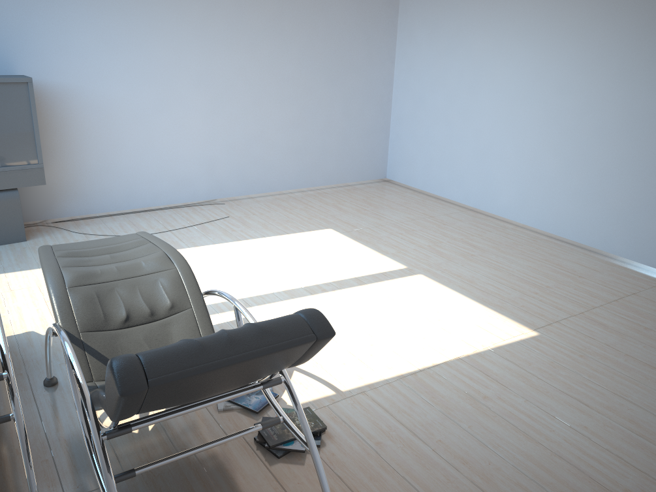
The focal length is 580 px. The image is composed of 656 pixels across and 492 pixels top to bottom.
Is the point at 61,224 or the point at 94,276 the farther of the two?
the point at 61,224

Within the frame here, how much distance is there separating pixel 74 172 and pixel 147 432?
378 cm

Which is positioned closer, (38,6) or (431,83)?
(38,6)

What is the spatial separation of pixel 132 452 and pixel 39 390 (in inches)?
31.8

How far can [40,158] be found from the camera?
523 cm

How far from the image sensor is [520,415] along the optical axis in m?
3.11

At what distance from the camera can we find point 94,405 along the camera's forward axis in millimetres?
2282

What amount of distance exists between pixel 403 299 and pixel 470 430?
159cm

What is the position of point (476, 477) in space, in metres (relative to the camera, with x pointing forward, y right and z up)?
(2.65, 0.68, -1.06)

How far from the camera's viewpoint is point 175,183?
21.1 feet

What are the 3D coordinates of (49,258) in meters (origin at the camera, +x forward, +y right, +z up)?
(3.07, -1.48, -0.06)

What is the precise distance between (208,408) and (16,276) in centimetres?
244

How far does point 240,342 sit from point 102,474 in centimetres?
82

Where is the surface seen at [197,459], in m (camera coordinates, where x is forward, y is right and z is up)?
(2.70, -0.61, -0.99)

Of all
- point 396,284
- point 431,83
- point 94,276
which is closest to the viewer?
point 94,276

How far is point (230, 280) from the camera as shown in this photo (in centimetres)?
466

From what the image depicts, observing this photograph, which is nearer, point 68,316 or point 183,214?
point 68,316

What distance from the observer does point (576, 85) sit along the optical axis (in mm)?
5527

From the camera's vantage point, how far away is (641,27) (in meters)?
4.95

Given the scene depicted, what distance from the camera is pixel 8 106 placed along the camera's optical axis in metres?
4.97

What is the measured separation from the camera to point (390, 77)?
25.1ft

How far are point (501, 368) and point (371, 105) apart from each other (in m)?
4.84

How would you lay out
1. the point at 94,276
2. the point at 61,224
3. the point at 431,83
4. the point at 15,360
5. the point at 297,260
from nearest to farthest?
the point at 94,276, the point at 15,360, the point at 297,260, the point at 61,224, the point at 431,83
